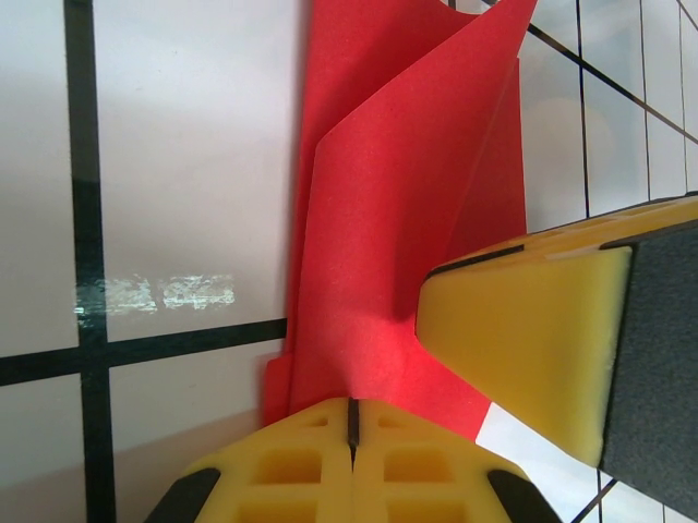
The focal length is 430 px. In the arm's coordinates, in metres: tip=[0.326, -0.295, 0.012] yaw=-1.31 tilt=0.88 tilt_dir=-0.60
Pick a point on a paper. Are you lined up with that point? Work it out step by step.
Paper: pixel (393, 217)
Spot straight below the gripper: (337, 415)
Gap right in the image ≈ 0.007 m
Gap up in the image ≈ 0.045 m
Image right, in the arm's axes = (cos(yaw), sin(yaw)) = (cos(-1.31), sin(-1.31)) = (0.258, -0.966)
Image up, in the arm's axes = (-sin(yaw), cos(yaw)) = (0.966, 0.258)
Move = gap right * image right + gap up * image up = 0.007 * (0.258, -0.966) + 0.045 * (0.966, 0.258) = (0.045, 0.005) m
Goal = tip + move = (0.326, -0.295) + (0.045, 0.005) = (0.371, -0.290) m
Length of the move = sqrt(0.045^2 + 0.005^2) = 0.045 m
Lined up (within 0.02 m)? 0.045 >= 0.02, so no
